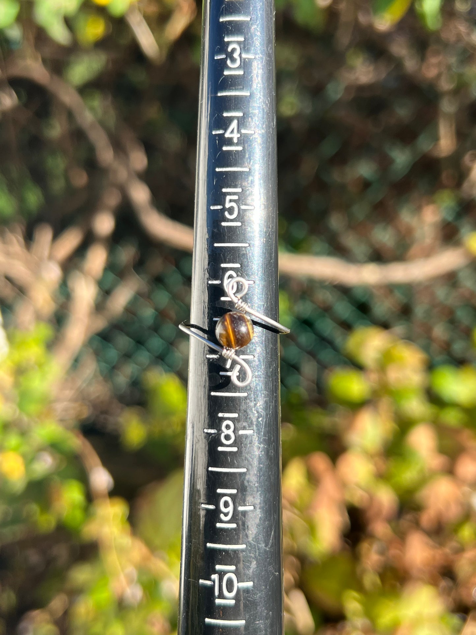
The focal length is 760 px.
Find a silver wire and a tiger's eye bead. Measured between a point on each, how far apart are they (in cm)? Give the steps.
Silver wire: at (225, 354), depth ~ 14.6 cm
Tiger's eye bead: at (234, 330), depth ~ 14.3 cm
Difference in the image plane ~ 0.5 cm
Depth difference = 14.6 - 14.3 = 0.3 cm
Straight-line distance = sqrt(difference in the image plane**2 + depth difference**2) = sqrt(0.5**2 + 0.3**2) = 0.6 cm
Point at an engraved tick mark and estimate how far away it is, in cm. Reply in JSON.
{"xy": [225, 622], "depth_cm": 14.7}
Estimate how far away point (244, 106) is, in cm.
14.9
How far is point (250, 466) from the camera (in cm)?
14.9
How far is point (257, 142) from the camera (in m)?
0.150
